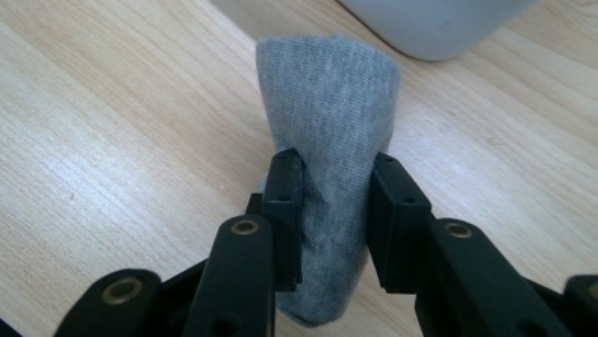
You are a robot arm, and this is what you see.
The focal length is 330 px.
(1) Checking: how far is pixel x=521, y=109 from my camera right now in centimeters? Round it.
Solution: about 16 cm
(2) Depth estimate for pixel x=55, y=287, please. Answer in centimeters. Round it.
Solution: about 14 cm
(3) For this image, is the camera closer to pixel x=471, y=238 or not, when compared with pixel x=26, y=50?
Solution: yes
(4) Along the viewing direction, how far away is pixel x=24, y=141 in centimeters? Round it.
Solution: about 14 cm
